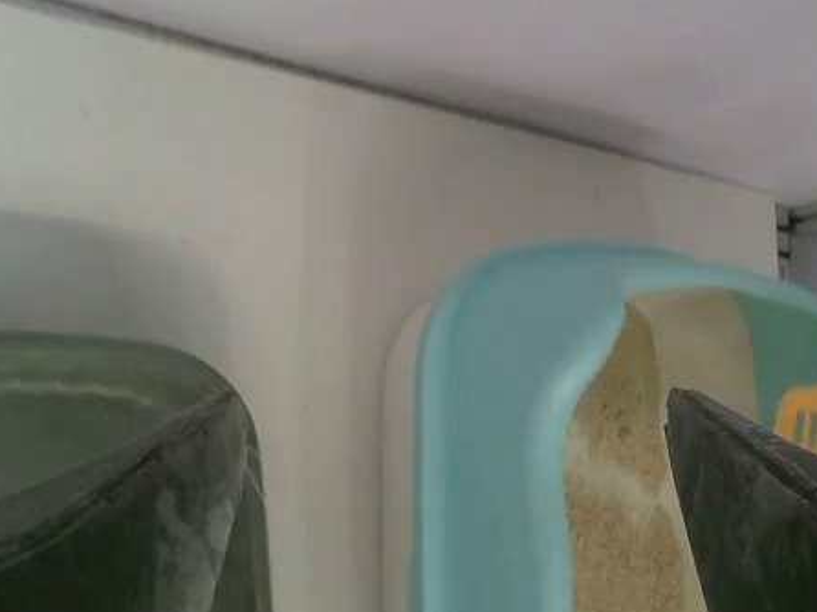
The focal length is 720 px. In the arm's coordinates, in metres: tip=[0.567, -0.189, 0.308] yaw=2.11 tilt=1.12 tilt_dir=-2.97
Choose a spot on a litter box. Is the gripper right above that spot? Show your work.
Litter box: at (490, 367)
Spot straight below the gripper: (141, 406)
Error right in the image ~ 0.145 m
Error up in the image ~ 0.020 m
Image right, in the arm's axes = (cos(yaw), sin(yaw)) = (cos(2.11), sin(2.11)) = (-0.513, 0.858)
Image up, in the arm's axes = (-sin(yaw), cos(yaw)) = (-0.858, -0.513)
Move = error right * image right + error up * image up = 0.145 * (-0.513, 0.858) + 0.020 * (-0.858, -0.513) = (-0.092, 0.114) m
New position = tip + move = (0.567, -0.189) + (-0.092, 0.114) = (0.475, -0.075) m
Length of the move = sqrt((-0.092)**2 + 0.114**2) = 0.146 m
Lined up (within 0.02 m)? 0.146 >= 0.02, so no
